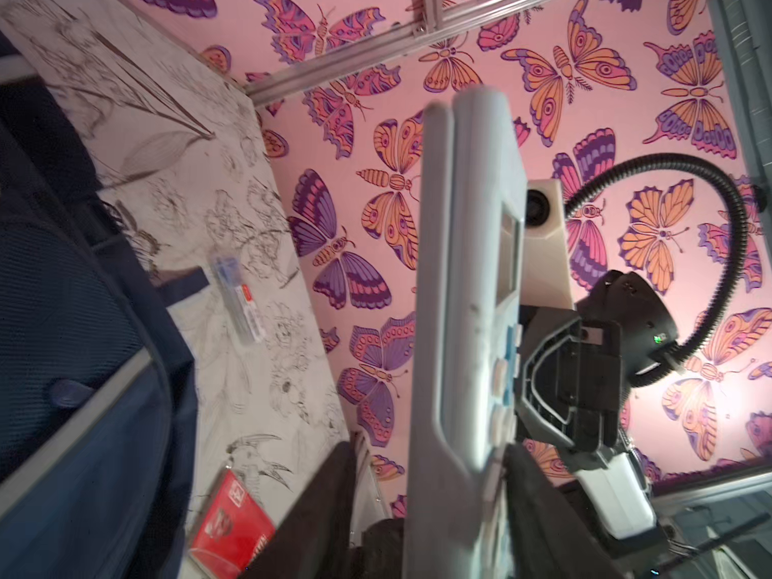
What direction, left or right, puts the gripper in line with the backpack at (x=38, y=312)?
Left.

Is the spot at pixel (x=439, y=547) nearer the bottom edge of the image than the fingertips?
Yes.

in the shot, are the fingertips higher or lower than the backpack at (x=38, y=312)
Lower.

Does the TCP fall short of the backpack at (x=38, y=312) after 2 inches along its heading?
Yes.

